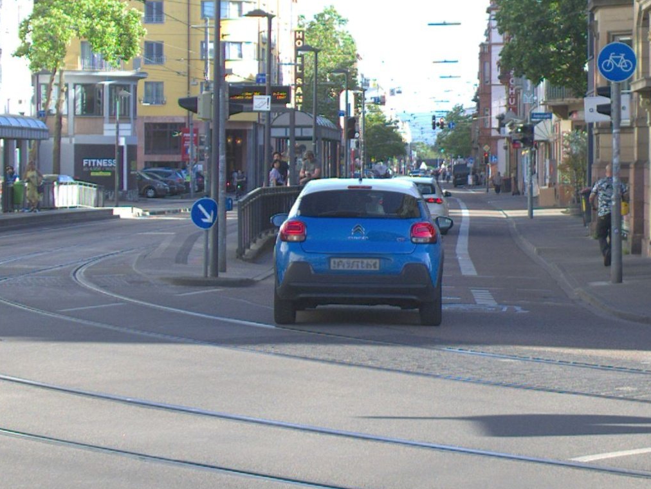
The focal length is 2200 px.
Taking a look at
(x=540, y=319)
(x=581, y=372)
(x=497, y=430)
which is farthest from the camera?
(x=540, y=319)

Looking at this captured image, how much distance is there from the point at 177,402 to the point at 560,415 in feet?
9.03

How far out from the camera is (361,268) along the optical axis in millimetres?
21373

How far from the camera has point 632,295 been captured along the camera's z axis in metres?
27.2

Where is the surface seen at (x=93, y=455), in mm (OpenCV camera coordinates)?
(-1335, 1207, 12771)

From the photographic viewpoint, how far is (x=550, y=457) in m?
12.8

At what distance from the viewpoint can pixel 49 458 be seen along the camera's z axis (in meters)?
12.8

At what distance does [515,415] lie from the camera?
14.8 m

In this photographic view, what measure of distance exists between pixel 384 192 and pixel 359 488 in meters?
10.4

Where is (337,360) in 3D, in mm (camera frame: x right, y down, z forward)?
(101, 961, 18484)

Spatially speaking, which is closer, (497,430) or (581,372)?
(497,430)

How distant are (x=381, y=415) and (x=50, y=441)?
2.37 meters

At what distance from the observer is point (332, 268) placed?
2133cm

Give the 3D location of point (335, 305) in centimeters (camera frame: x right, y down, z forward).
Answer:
(10, 60, 2212)

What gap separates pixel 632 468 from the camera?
1228 cm

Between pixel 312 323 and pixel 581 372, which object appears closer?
pixel 581 372

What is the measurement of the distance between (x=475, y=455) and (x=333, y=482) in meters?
1.34

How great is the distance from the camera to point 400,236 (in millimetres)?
21358

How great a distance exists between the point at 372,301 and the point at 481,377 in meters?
4.77

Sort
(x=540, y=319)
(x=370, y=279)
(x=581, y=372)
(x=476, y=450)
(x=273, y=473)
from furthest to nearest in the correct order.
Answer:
1. (x=540, y=319)
2. (x=370, y=279)
3. (x=581, y=372)
4. (x=476, y=450)
5. (x=273, y=473)

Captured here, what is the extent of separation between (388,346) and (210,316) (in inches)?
157

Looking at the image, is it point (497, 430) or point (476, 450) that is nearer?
point (476, 450)

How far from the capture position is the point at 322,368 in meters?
18.1
